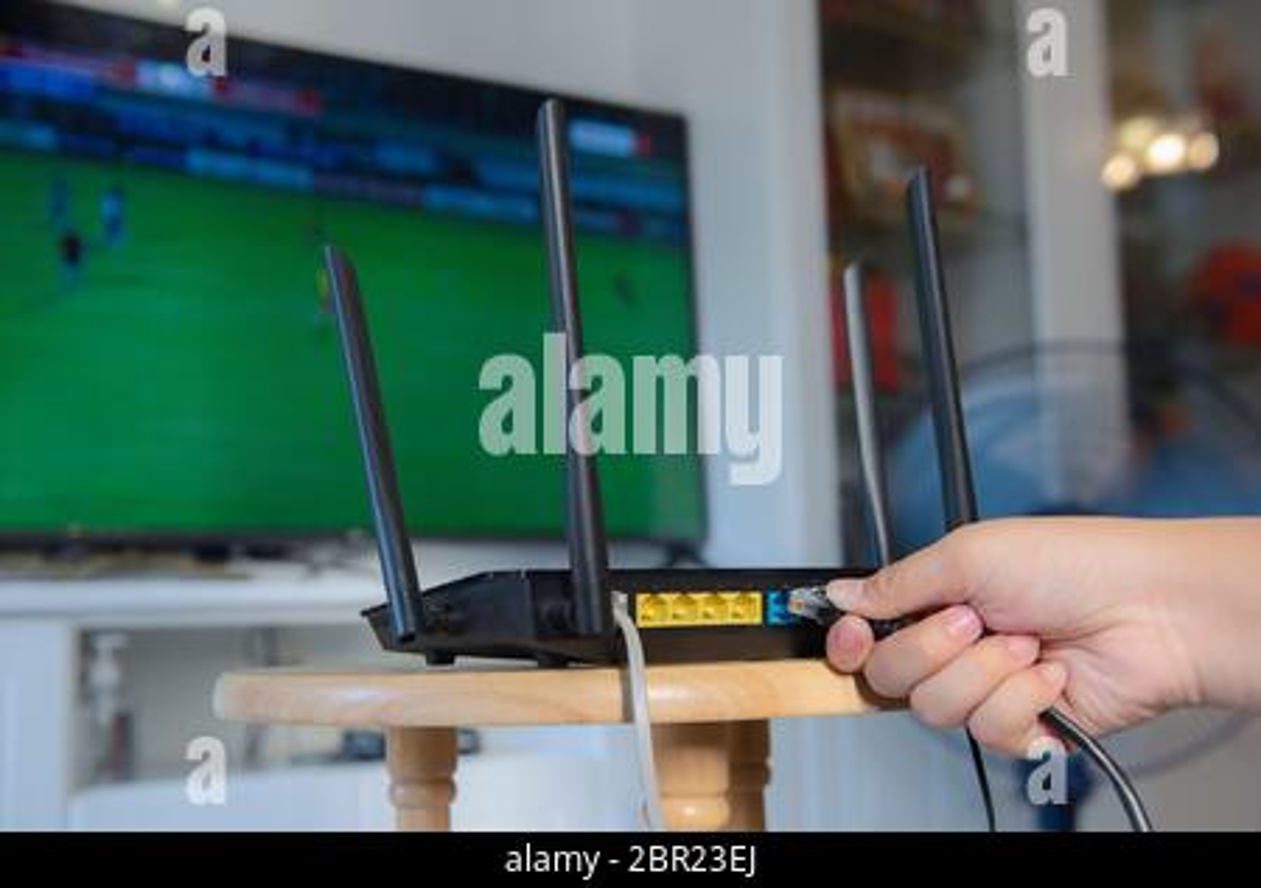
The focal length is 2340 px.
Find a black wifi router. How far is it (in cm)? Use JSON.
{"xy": [589, 578], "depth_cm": 96.2}
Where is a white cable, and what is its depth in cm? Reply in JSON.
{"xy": [640, 715], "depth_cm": 94.1}
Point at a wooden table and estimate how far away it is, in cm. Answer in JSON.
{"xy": [452, 701], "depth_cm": 97.9}
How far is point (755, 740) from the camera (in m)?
1.332
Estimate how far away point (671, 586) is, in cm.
100.2
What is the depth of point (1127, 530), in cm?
101.8
